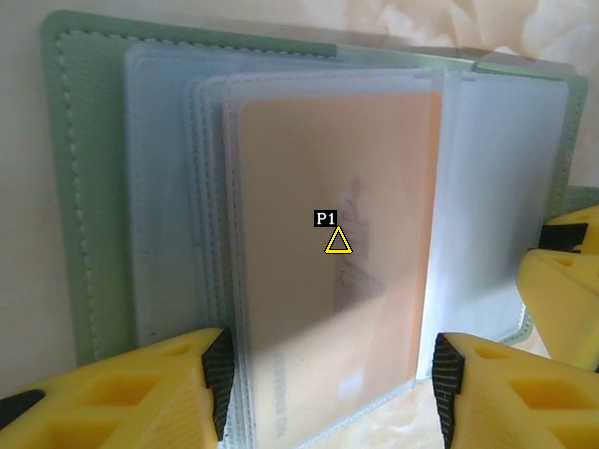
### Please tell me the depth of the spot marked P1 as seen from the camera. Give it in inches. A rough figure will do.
Looking through the camera, the spot marked P1 is about 4 inches away.

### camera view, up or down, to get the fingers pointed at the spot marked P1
In image space, the end effector points at the spot marked P1 after moving up.

